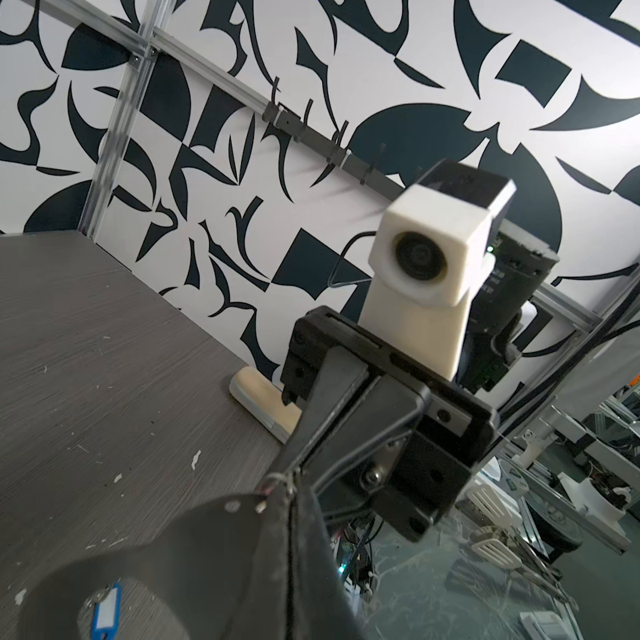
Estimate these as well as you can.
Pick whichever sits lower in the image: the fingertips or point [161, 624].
Point [161, 624].
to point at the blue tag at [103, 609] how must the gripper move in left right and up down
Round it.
Left 0.17 m, down 0.30 m.
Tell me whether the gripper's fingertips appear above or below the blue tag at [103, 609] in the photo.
Above.
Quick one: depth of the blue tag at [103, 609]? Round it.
About 0.34 m.
